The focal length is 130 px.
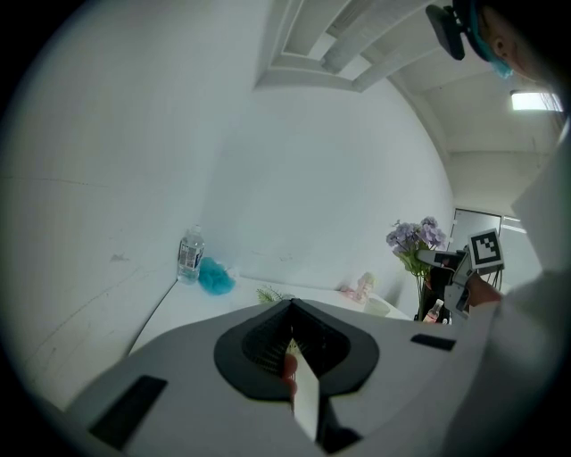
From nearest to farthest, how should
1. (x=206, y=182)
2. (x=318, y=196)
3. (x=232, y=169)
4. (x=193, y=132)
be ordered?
(x=193, y=132) < (x=206, y=182) < (x=232, y=169) < (x=318, y=196)

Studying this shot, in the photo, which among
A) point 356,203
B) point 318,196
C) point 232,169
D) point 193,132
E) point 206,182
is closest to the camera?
point 193,132

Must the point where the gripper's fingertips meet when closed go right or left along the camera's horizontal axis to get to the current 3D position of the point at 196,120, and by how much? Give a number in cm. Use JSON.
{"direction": "left", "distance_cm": 20.4}

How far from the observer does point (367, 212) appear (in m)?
0.716

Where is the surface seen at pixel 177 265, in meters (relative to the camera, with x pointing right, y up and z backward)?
(-0.348, -0.112, -0.353)

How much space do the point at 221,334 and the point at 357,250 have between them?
0.829 metres

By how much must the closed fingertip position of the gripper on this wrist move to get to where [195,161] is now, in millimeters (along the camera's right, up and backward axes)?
(-250, 238, -184)

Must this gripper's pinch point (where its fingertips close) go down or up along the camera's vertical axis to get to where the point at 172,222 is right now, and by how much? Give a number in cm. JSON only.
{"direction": "up", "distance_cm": 7.3}

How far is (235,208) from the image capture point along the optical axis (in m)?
0.514

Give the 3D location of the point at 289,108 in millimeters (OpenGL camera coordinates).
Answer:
(10, 554, -487)

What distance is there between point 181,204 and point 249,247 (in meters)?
0.320

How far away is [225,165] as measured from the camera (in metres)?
0.469

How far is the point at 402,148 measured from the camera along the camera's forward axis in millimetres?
733

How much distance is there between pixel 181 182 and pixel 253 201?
0.957 feet

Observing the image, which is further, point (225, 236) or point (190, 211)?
point (225, 236)

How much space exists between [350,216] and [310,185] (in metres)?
0.286

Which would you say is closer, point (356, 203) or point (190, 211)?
point (190, 211)

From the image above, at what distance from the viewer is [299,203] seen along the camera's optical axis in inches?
23.16

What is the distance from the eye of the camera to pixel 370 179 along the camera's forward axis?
2.234 feet

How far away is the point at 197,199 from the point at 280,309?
1.524 feet

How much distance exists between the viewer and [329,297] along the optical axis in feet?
2.108

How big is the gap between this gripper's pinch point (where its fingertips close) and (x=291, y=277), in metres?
0.569

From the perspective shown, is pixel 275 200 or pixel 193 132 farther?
pixel 275 200

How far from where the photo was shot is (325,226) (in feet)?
2.125

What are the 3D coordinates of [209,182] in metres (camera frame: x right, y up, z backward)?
(-0.295, 0.182, -0.452)

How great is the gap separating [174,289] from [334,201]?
0.732 m

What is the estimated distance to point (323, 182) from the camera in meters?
0.601
